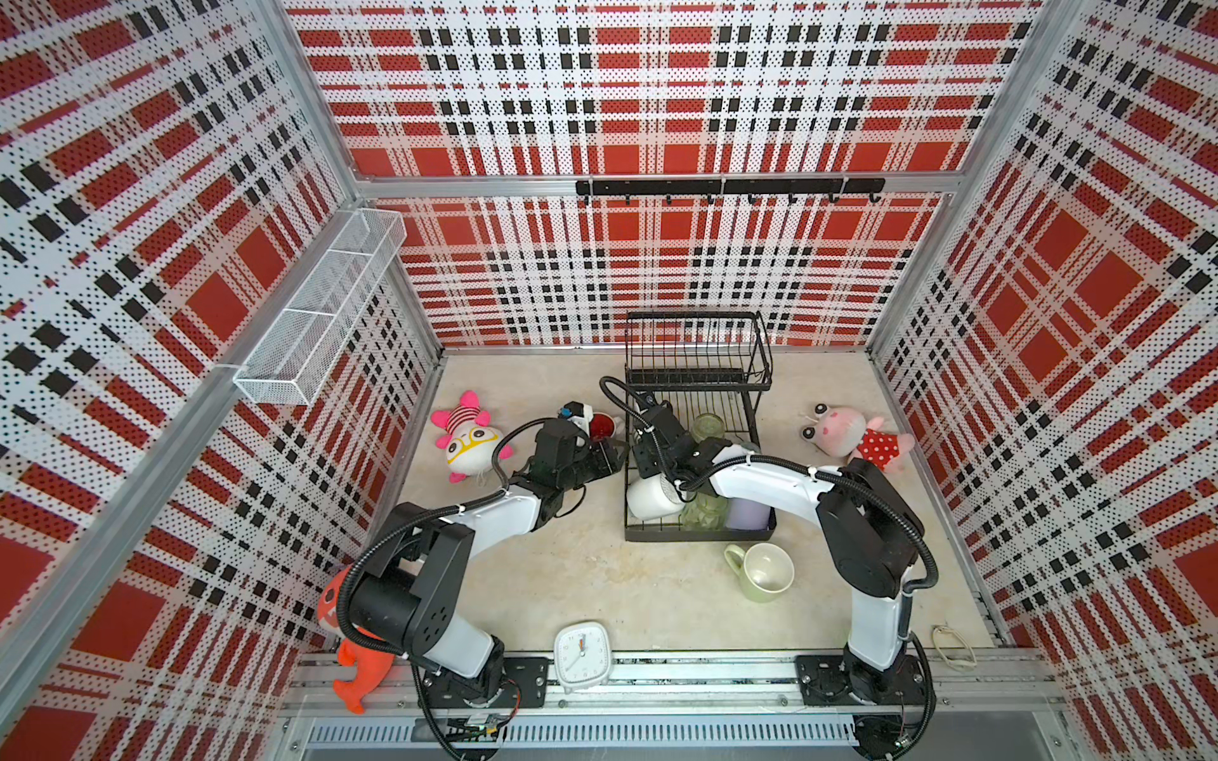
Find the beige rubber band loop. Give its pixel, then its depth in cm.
(969, 664), 73.9 cm
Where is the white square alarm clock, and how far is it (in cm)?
(582, 651), 75.4 cm
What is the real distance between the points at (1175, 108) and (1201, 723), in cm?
74.9
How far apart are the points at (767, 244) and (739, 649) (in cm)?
82.4
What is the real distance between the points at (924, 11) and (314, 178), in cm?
104.7
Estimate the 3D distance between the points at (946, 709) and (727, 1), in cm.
114.8
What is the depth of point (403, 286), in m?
1.09
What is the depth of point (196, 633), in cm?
59.8
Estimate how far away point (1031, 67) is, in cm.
75.4
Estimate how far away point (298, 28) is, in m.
0.73
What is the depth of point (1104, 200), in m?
0.66
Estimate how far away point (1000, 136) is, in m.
0.83
